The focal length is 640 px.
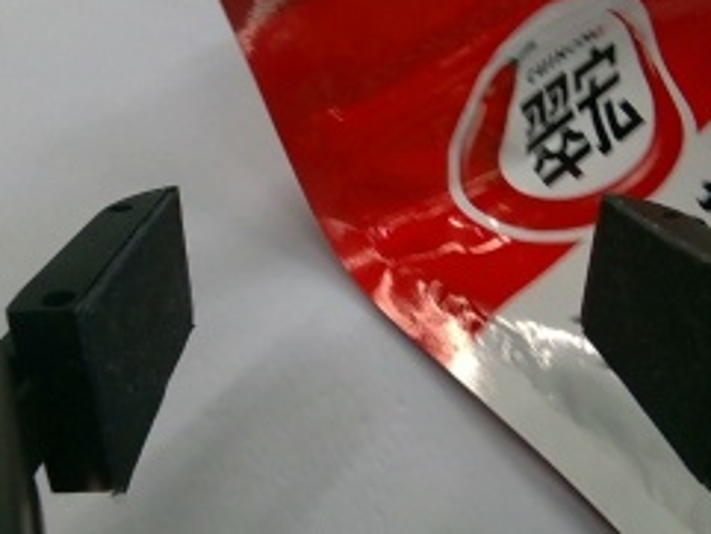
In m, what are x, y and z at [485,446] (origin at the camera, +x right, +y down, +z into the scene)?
(0.027, 0.037, 0.133)

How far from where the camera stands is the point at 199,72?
0.586ft

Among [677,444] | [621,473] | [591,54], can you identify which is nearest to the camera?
[677,444]

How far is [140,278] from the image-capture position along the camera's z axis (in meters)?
0.09

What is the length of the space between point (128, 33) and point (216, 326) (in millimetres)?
99

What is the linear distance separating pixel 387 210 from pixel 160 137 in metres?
0.06

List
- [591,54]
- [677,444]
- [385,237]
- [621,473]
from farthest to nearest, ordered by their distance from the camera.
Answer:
[591,54] > [385,237] > [621,473] > [677,444]

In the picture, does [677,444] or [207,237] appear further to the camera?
[207,237]

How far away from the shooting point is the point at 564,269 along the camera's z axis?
14.9 centimetres

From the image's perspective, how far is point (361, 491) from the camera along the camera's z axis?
0.415 feet

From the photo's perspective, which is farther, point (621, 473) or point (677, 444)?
point (621, 473)

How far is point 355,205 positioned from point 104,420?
0.298ft

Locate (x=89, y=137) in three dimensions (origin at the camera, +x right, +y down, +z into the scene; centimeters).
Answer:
(-6.9, -3.4, 16.5)

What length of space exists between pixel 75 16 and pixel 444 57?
0.11 metres

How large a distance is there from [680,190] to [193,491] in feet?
0.45

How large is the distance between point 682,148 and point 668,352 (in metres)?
0.10

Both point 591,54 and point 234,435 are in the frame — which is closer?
point 234,435

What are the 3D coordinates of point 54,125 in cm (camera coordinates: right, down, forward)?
(-7.9, -3.7, 16.6)

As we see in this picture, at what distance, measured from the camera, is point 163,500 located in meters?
0.12

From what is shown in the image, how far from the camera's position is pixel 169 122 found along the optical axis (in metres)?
0.17

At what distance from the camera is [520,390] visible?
13.5 centimetres

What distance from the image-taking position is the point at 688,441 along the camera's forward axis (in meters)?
0.09

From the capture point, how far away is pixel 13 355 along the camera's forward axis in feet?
0.24
